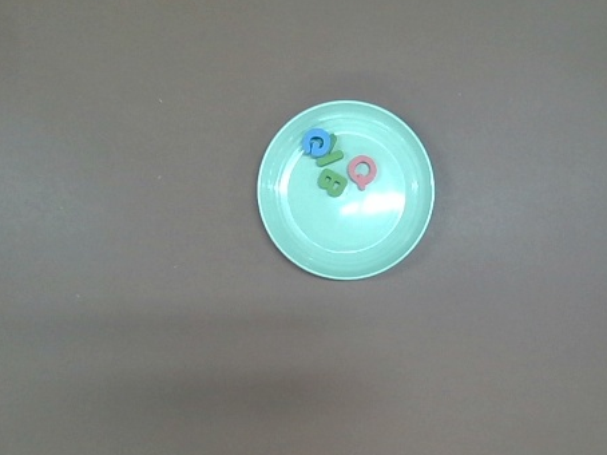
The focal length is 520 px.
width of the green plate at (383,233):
20 centimetres
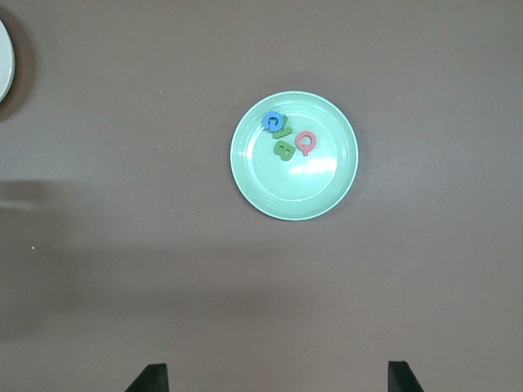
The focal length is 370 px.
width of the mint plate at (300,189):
20 centimetres
